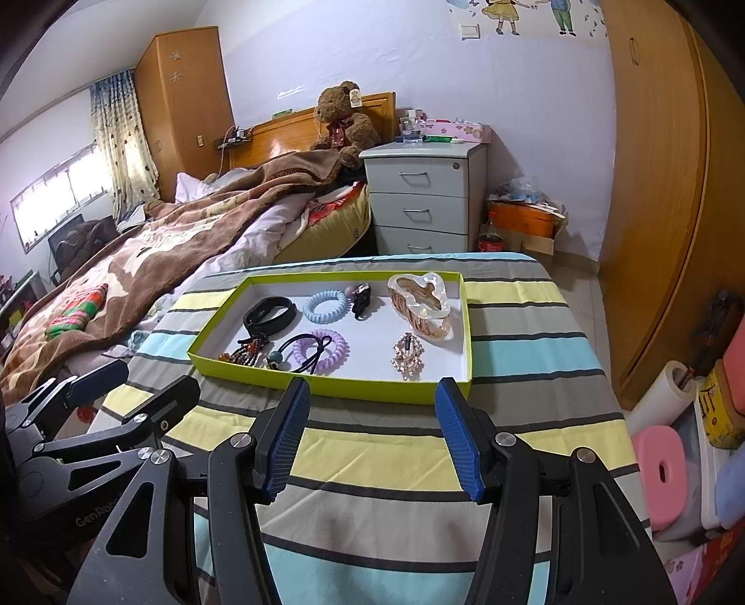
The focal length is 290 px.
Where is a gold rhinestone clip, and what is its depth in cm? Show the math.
Location: (409, 356)
Edges: (394, 367), (422, 346)
Span in pixels = sqrt((422 - 394)**2 + (367 - 346)**2) = 35 px
Actual span ~ 3.3 cm
Depth = focal length * actual span / span in pixels = 290 * 3.3 / 35 = 27.3 cm
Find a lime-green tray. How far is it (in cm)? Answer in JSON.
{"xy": [326, 386], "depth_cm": 22.5}
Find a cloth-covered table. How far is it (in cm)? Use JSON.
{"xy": [536, 354], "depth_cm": 23.9}
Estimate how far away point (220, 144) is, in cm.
170.4
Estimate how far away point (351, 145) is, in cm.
103.5
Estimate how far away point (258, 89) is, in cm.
147.5
